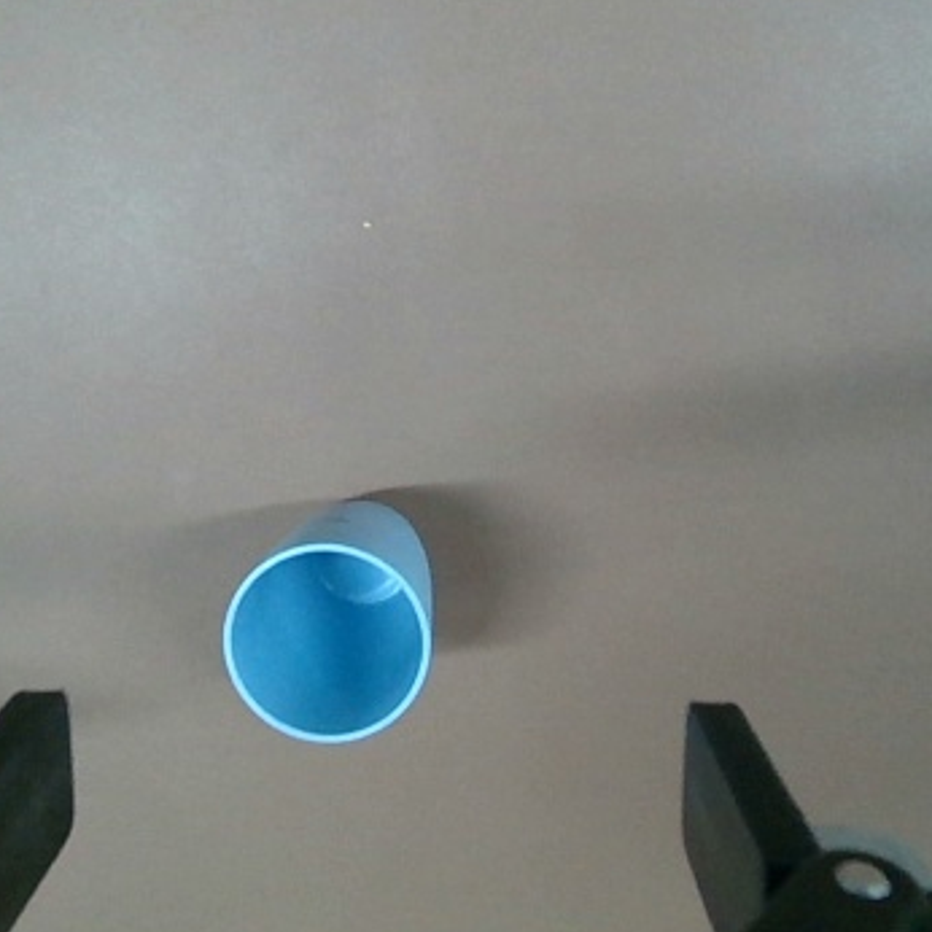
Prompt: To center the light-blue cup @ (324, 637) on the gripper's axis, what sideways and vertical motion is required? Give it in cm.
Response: Left 4.4 cm, then down 8.5 cm.

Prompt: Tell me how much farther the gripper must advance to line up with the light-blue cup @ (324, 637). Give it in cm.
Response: Approximately 29.5 cm.

